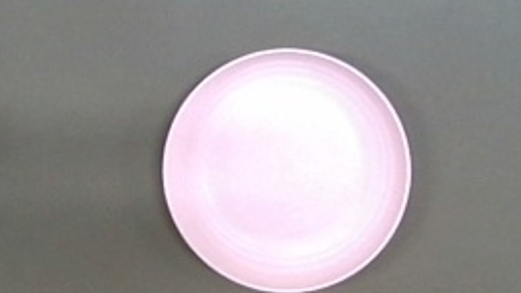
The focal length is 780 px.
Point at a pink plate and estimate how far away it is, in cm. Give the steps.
Location: (288, 154)
Edges: (164, 171), (410, 171)
Size in pixels = 410 - 164 = 246 px
Physical size ≈ 19.7 cm
Distance = focal length * physical size / size in pixels = 780 * 19.7 / 246 = 62.5 cm
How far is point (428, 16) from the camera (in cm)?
63.1
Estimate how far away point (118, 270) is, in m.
0.646
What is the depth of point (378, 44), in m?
0.633
